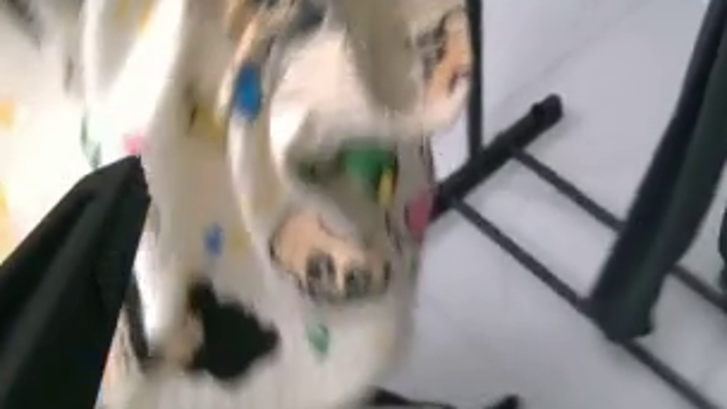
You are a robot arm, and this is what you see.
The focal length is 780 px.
Prompt: The spot at pixel <575, 5> is it farther from camera than the spot at pixel <481, 166>?
Response: yes

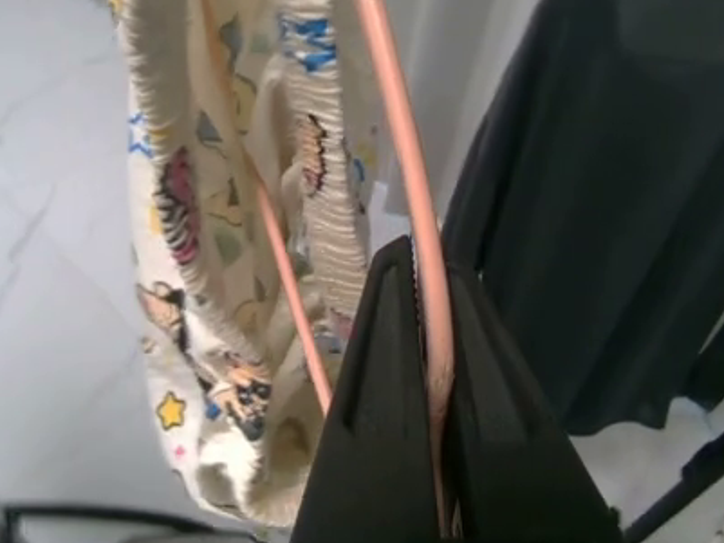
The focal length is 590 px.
Prompt: The spot at pixel <40, 56> is it farther from camera than the spot at pixel <8, 354>?
Response: yes

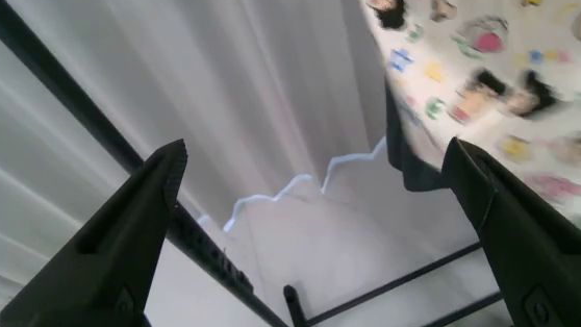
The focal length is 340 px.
Prompt: The spot at pixel <188, 200> is it farther from camera than the spot at pixel <91, 24>?
Response: yes

